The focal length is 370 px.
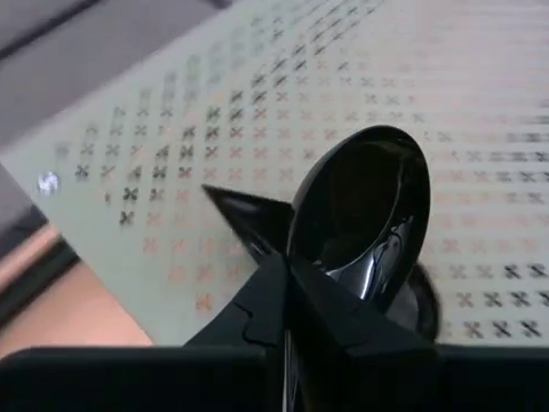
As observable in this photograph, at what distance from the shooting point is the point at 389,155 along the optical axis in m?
0.12

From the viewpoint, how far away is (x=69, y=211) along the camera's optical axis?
0.15 meters

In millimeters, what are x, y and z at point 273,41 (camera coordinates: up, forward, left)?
(91, 207, 1)

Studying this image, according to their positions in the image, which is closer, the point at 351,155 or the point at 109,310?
the point at 351,155

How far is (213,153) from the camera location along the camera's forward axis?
0.561 feet

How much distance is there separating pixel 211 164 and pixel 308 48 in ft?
0.30

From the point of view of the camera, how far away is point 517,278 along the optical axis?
0.15 meters

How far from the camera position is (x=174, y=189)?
161mm

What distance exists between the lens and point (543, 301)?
15.1 centimetres

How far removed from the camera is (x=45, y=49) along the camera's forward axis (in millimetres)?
1548

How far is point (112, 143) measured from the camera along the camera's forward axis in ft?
0.55

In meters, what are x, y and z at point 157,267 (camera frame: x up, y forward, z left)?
(-0.024, 0.145, 0.047)

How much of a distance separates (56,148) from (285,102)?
0.364 feet

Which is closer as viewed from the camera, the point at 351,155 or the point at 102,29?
the point at 351,155

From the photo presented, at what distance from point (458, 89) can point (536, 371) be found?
0.20 metres

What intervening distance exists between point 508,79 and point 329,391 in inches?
8.21

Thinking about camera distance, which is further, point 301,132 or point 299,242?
point 301,132

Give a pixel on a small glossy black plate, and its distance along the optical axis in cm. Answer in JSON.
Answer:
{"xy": [359, 218], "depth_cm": 11.8}
